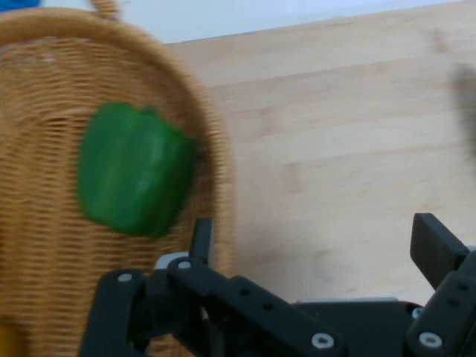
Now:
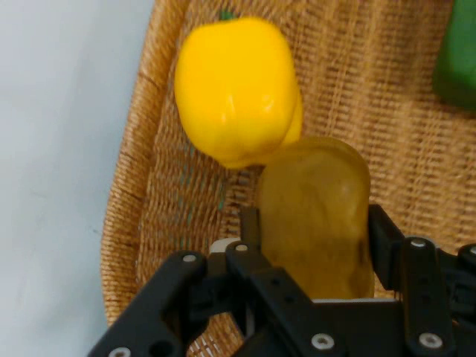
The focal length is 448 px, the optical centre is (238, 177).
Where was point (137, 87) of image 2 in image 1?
out of view
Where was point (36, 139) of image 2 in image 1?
out of view
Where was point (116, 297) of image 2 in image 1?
out of view
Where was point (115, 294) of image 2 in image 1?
out of view
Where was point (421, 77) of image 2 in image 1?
hidden
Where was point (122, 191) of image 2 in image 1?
out of view
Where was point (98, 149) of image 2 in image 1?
out of view
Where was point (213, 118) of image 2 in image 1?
out of view
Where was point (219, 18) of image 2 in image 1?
out of view
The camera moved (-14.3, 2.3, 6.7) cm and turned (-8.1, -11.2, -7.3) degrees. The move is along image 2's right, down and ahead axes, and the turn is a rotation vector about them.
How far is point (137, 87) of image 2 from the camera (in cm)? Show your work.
Same point in image 1: out of view, so can't triangulate
Depth ≈ 25.0 cm
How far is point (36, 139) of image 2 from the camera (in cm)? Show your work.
Same point in image 1: out of view, so can't triangulate
Depth ≈ 35.0 cm
